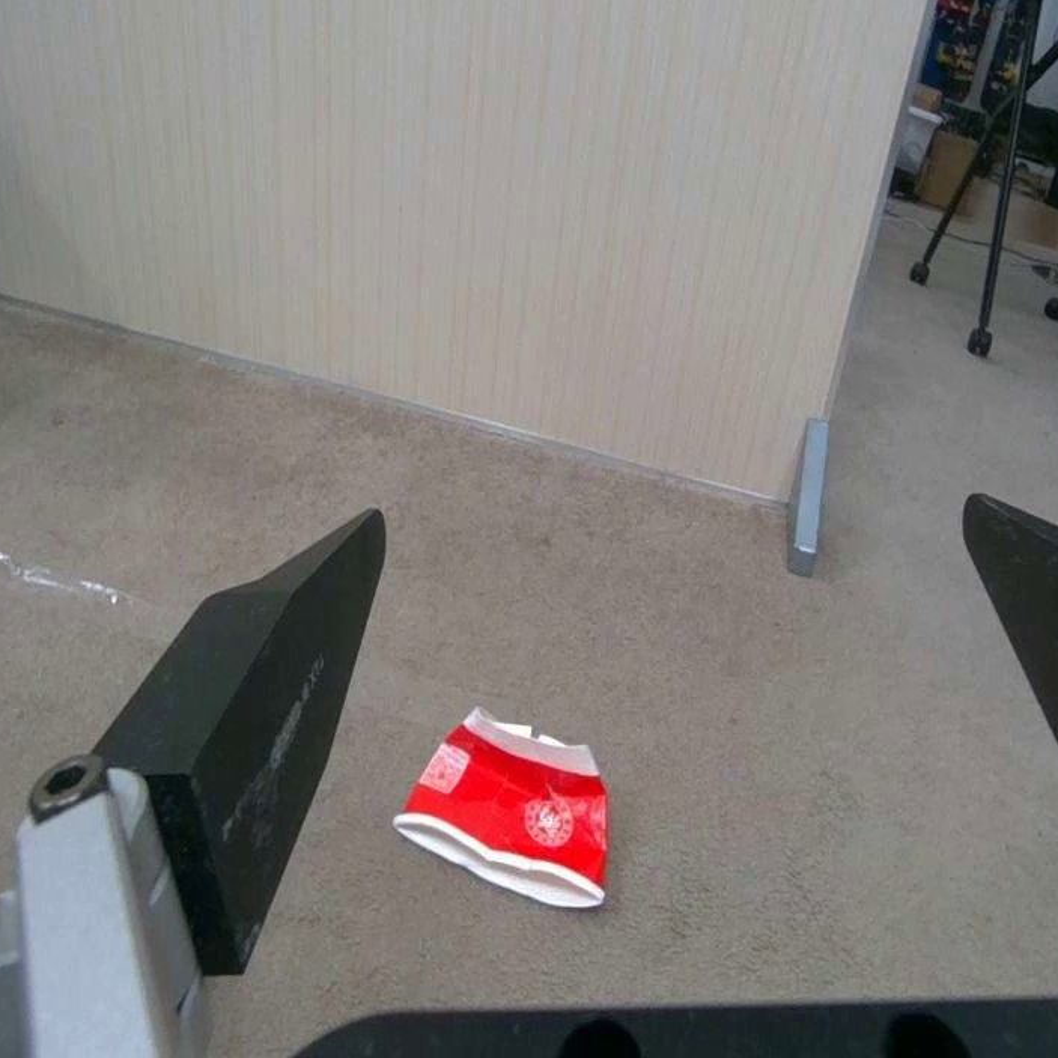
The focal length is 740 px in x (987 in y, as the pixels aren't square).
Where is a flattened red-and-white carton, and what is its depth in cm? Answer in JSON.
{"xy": [509, 805], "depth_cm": 58.3}
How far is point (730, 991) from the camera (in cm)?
53.1
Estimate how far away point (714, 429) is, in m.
1.025
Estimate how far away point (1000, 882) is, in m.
0.648
